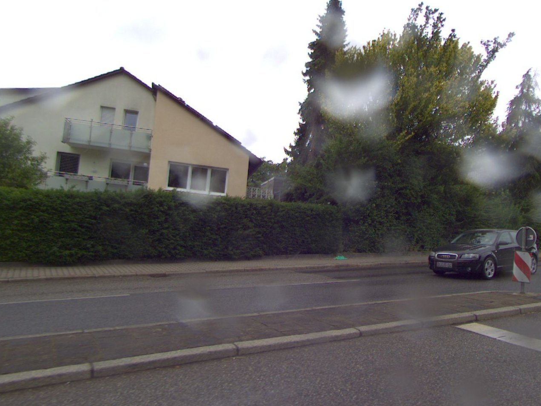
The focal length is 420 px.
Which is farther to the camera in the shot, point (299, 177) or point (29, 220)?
point (299, 177)

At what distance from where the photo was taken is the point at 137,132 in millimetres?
22822

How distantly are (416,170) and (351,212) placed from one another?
4.26m

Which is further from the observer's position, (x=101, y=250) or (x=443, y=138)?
(x=443, y=138)

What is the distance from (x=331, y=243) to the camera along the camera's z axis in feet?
56.8

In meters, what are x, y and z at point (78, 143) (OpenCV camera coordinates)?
(-10.56, -3.11, 23.47)

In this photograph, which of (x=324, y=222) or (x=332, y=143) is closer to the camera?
(x=324, y=222)

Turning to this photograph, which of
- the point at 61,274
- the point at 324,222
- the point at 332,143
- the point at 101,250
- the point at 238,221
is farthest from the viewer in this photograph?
the point at 332,143

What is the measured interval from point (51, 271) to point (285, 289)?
26.8 ft

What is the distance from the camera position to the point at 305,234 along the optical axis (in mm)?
16723

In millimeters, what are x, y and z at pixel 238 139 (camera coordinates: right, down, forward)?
(-1766, -3385, 23478)

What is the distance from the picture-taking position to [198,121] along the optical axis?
23.3 metres

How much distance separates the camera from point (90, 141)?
73.7 feet

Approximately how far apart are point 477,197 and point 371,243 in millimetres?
7485

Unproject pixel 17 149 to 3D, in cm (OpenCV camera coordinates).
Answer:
(-838, -171, 1417)

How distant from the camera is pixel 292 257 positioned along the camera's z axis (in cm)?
1573

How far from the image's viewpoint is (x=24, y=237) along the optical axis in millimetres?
12117

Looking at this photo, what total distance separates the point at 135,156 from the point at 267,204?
11319 millimetres

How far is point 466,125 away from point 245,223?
42.1ft

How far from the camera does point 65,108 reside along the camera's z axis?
23.5 meters

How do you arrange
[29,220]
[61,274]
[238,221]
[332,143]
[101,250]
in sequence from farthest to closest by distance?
[332,143] → [238,221] → [101,250] → [29,220] → [61,274]

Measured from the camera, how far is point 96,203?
1296 centimetres

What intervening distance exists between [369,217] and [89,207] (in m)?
11.3
